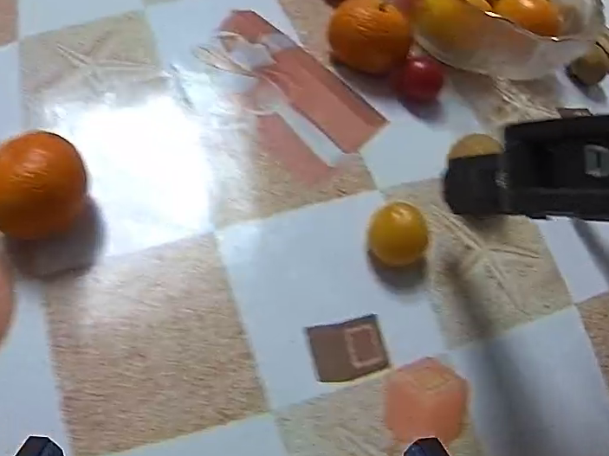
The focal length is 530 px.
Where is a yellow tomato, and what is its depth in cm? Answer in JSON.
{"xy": [398, 233], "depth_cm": 16.9}
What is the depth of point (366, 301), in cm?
17.8
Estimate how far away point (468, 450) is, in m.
0.160
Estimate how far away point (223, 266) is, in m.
0.182
